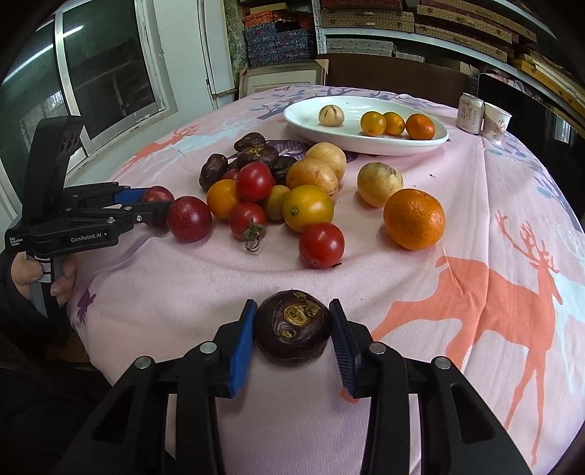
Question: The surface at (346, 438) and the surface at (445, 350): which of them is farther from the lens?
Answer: surface at (445, 350)

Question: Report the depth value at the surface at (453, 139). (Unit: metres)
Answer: 0.302

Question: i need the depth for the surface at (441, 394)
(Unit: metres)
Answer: 0.048

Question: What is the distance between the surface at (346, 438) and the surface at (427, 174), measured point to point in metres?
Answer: 0.263

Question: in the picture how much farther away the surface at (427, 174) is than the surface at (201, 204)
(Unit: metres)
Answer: 0.050

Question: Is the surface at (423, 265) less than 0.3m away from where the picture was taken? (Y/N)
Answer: Y

